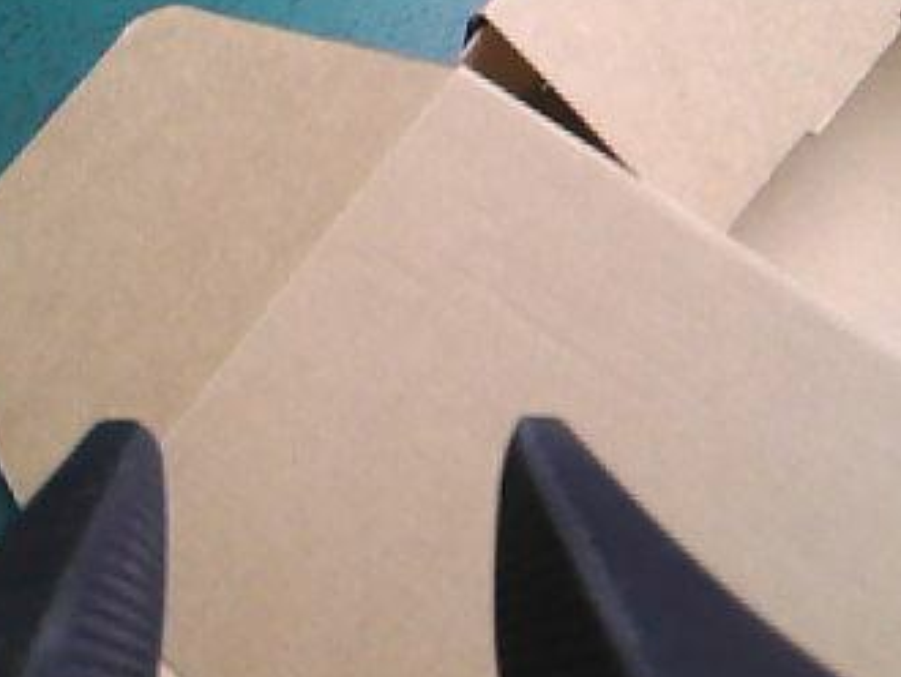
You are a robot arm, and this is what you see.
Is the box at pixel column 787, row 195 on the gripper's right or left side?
Right
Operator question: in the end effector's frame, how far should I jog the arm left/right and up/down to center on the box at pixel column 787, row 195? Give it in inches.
Right 6.6 in, down 4.2 in
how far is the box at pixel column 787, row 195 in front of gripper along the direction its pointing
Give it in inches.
13.4 in
